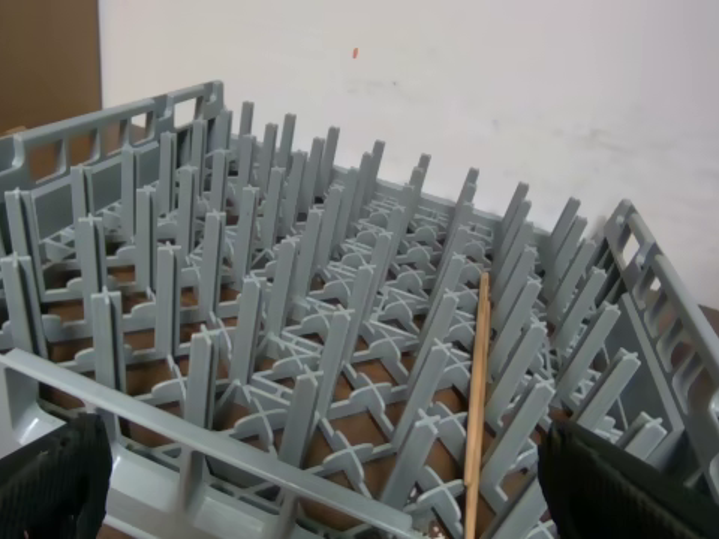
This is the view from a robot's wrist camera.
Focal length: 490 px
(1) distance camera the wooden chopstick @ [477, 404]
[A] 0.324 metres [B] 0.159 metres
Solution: A
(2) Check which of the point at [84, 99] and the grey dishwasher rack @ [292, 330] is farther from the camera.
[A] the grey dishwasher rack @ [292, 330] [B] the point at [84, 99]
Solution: B
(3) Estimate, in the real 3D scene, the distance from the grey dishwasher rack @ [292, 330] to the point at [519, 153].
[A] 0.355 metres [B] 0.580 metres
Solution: A
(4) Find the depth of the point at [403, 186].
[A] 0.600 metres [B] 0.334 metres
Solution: A
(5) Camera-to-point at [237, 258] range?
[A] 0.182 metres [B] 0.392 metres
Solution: B
